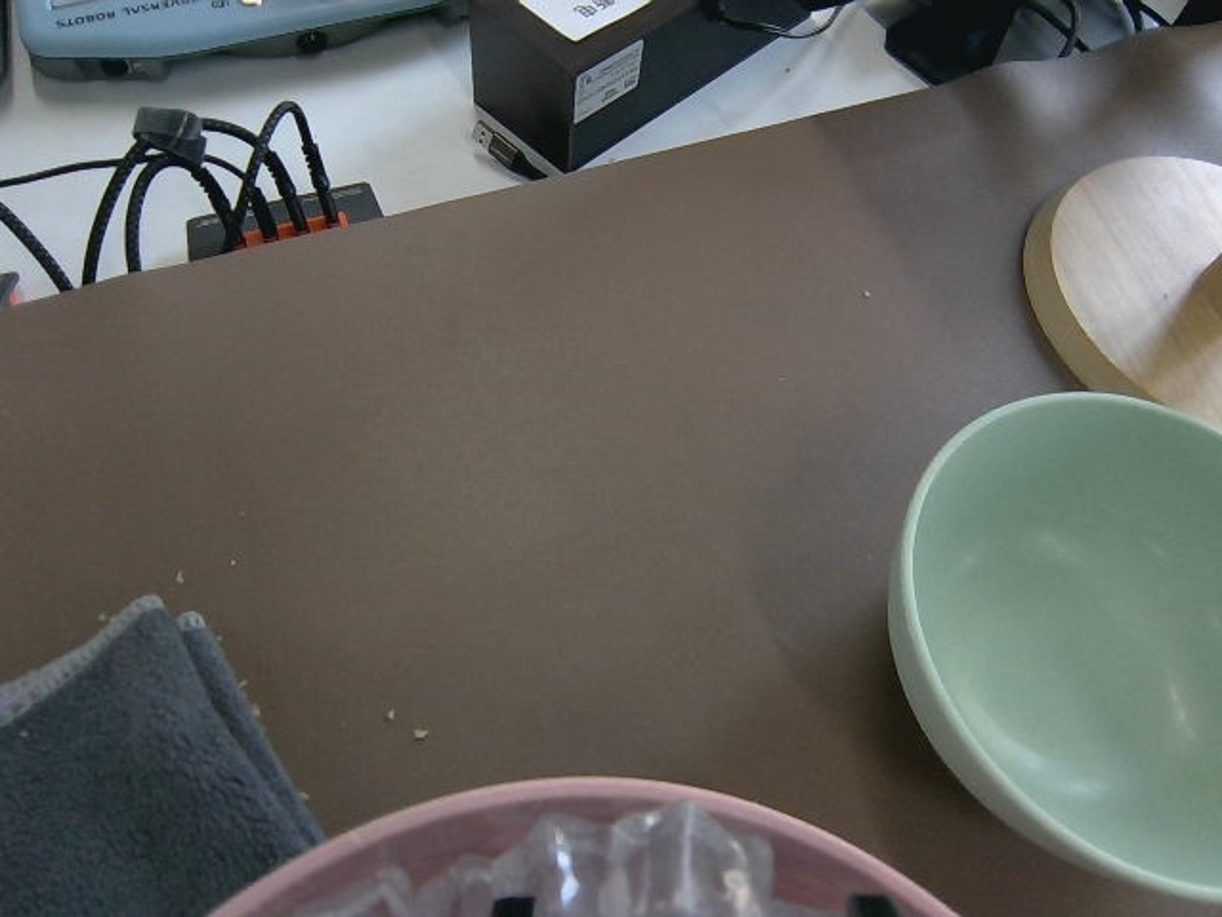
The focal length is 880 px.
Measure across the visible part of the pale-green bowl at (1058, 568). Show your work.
Real span ≈ 12.3 cm
Edges: (1055, 396), (1055, 851)
Apparent span = 851 − 396 = 455 px
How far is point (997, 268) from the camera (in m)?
0.356
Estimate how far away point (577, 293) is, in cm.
33.1
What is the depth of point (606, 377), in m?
0.314
